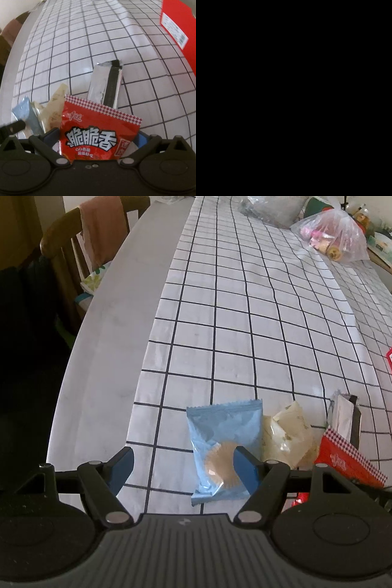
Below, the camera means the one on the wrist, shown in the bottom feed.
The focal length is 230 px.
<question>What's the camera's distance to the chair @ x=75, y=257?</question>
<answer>about 51.1 centimetres</answer>
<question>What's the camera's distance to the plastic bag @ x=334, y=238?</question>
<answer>about 42.1 centimetres</answer>
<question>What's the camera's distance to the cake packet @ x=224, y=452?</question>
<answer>about 16.7 centimetres</answer>
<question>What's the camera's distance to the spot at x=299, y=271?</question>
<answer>about 38.1 centimetres</answer>
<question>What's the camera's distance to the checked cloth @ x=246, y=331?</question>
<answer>about 27.2 centimetres</answer>
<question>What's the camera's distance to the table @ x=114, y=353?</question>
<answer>about 23.4 centimetres</answer>
